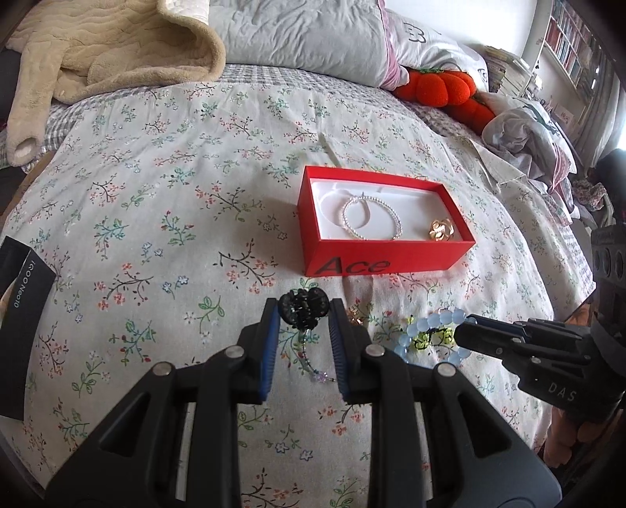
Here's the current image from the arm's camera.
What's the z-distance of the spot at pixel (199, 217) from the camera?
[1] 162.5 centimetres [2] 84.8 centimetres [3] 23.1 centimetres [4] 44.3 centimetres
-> [3] 23.1 centimetres
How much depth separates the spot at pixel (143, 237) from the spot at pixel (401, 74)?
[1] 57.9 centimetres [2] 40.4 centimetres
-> [2] 40.4 centimetres
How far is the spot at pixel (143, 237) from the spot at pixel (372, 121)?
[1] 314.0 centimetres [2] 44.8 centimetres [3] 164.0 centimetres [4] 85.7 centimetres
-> [2] 44.8 centimetres
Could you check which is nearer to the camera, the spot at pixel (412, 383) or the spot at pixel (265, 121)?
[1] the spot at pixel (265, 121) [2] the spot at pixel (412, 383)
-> [2] the spot at pixel (412, 383)
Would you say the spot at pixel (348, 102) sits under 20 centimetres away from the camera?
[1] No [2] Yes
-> [1] No
